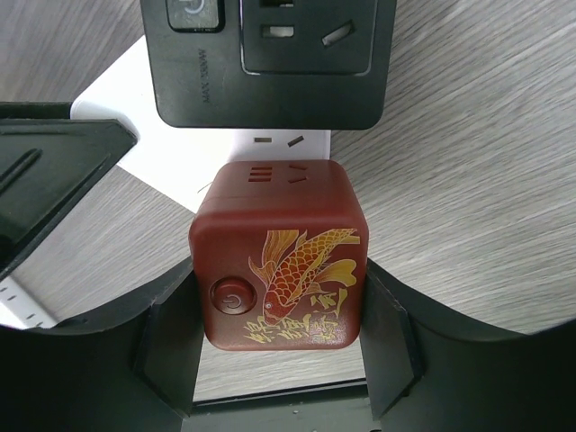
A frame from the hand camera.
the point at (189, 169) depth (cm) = 16
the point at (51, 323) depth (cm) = 42
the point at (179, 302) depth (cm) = 10
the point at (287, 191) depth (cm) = 12
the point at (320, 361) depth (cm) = 27
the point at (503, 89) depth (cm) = 15
